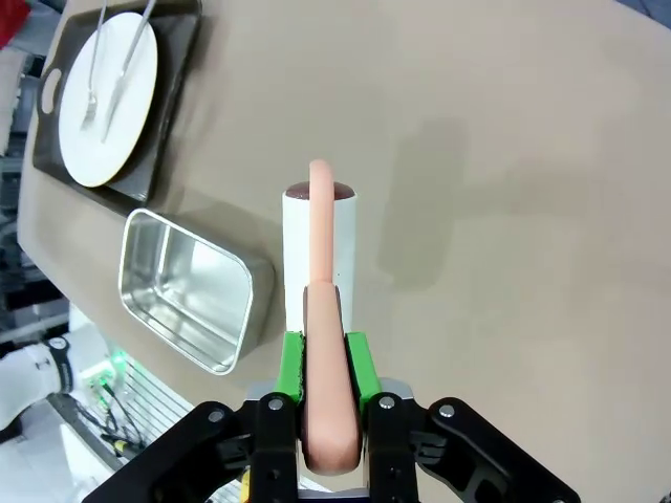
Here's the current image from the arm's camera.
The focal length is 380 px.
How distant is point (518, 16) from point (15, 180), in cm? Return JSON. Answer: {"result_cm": 185.2}
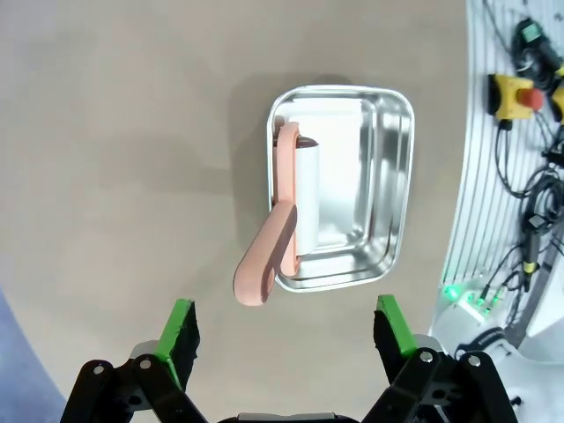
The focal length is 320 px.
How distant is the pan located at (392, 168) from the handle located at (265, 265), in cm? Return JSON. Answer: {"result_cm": 18.6}
